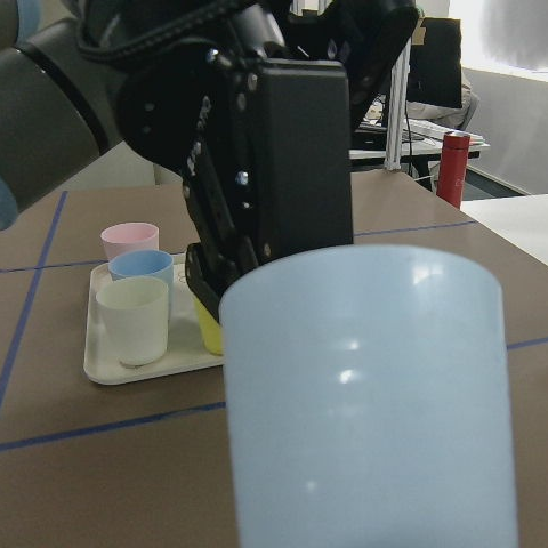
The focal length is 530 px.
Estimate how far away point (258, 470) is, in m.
0.133
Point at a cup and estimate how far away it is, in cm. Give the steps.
Position in the image: (133, 303)
Edges: (128, 278), (150, 361)
Apparent size = sqrt((150 - 128)**2 + (361 - 278)**2) = 86 px
True size ~ 9.9 cm
Depth = focal length * true size / apparent size = 530 * 9.9 / 86 = 61.0 cm
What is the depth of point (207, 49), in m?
0.207
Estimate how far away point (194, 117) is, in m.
0.226
